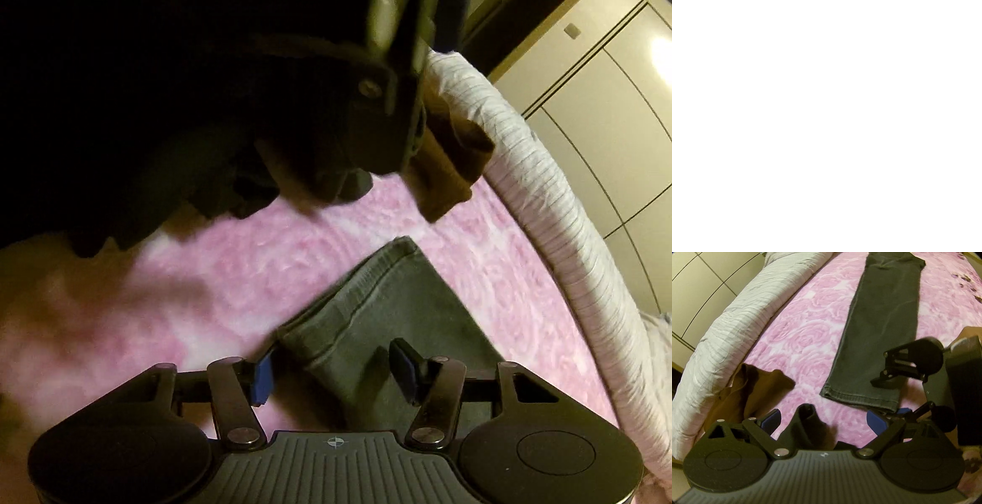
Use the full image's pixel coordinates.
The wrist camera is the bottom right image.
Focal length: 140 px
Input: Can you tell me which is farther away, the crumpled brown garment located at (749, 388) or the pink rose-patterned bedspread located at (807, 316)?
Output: pink rose-patterned bedspread
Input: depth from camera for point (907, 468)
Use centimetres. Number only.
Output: 4.8
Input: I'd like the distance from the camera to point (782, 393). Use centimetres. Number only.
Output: 34.2
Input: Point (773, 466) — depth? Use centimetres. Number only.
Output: 5.4
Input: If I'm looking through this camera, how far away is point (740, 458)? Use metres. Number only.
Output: 0.055
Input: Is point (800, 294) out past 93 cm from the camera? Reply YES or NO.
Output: NO
